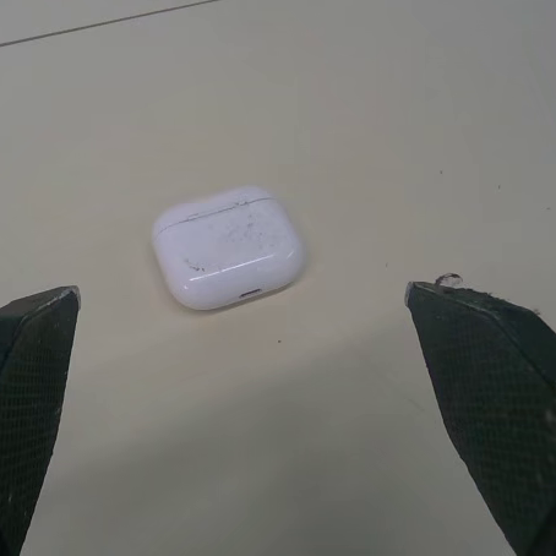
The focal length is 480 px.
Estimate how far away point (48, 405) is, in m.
0.080
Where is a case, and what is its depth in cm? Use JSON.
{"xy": [228, 246], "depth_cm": 17.7}
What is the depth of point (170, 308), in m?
0.172
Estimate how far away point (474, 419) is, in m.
0.077
